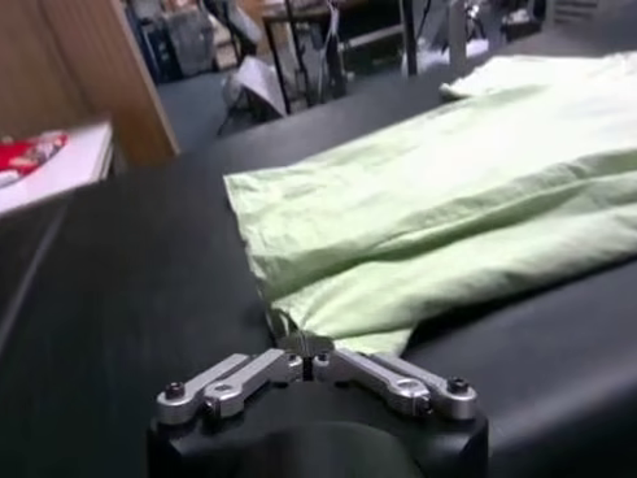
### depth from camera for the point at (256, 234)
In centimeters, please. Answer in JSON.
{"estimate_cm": 37.1}

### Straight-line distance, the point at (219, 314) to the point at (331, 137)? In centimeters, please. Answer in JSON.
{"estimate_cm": 33.3}

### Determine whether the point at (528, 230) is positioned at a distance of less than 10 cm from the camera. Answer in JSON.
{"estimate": false}

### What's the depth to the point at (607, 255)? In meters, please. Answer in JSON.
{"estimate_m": 0.285}

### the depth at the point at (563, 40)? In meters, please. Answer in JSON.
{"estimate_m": 0.695}

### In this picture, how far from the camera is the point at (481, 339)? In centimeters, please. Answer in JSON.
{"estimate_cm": 25.2}

